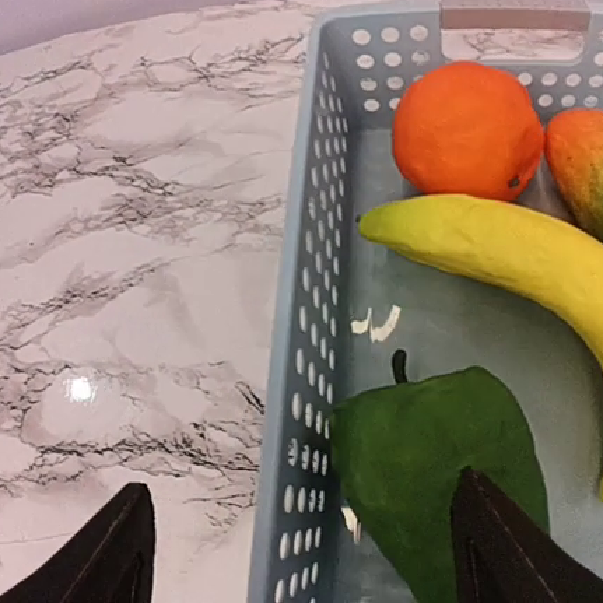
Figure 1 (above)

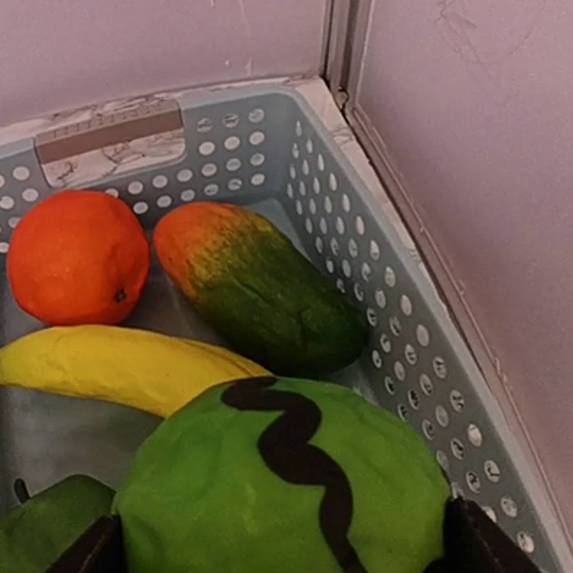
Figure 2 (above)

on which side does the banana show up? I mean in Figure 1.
right
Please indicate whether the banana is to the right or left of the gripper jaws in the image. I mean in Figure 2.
left
